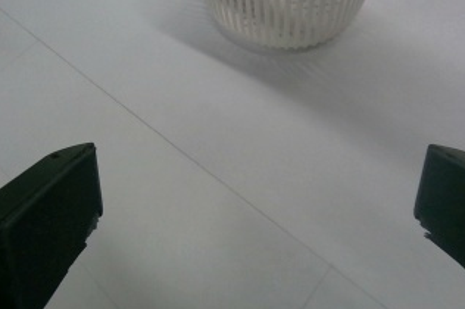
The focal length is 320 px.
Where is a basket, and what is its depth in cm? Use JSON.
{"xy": [284, 0], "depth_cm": 19.8}
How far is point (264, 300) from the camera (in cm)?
16.9
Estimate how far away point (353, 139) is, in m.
0.202
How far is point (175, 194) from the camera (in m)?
0.203
